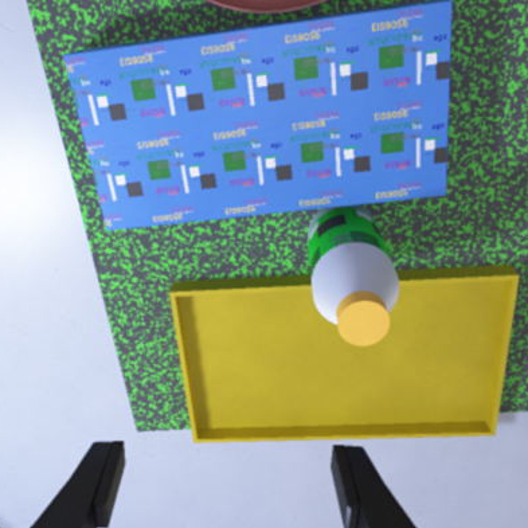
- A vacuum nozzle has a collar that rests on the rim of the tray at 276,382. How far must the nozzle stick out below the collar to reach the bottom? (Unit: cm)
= 1.6
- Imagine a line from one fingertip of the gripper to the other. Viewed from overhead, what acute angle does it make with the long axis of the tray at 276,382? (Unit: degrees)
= 7
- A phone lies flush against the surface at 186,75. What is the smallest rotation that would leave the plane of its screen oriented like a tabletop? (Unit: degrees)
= 0
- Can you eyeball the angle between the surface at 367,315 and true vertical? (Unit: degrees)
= 90
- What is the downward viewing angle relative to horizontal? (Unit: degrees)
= 66
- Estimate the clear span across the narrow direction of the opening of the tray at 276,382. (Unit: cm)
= 15.0
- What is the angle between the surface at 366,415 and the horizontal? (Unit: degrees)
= 0
